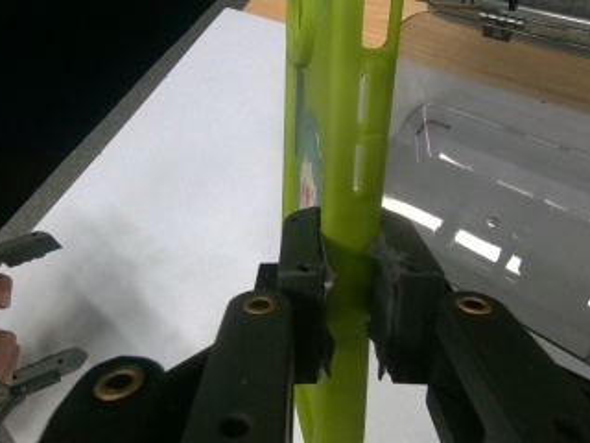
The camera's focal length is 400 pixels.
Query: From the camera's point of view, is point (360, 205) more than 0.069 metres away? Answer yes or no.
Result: Yes.
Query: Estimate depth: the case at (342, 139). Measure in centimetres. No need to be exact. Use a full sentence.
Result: Looking through the camera, the case at (342, 139) is about 8 centimetres away.
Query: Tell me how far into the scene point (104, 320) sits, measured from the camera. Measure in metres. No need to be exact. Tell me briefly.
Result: Point (104, 320) sits 0.38 metres from the camera.
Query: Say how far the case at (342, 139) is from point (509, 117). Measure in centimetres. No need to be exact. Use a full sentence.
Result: In the real scene, the case at (342, 139) and point (509, 117) are separated by 31 centimetres, point to point.
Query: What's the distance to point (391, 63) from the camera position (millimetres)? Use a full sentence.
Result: From the viewpoint of this photo, point (391, 63) is 81 millimetres away.
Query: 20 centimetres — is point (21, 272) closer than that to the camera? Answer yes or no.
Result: No.
